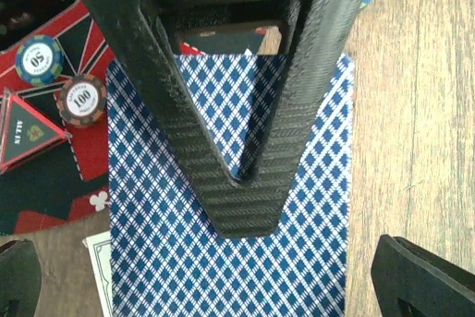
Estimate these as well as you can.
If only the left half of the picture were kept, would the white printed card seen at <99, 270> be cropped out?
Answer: no
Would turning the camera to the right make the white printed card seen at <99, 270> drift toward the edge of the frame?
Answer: yes
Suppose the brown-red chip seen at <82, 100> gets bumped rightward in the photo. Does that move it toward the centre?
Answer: yes
